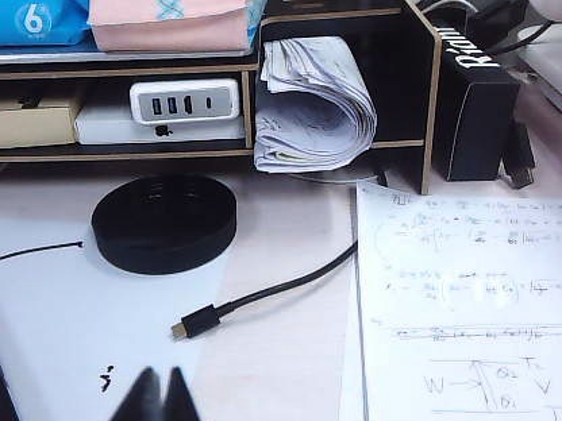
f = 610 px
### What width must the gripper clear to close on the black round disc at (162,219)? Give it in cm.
Around 9.7 centimeters across.

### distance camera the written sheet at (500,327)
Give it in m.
Estimated at 0.327 meters.

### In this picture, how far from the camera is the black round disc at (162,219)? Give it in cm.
Its depth is about 42.3 centimeters.

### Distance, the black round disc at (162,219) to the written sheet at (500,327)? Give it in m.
Roughly 0.216 meters in a straight line.

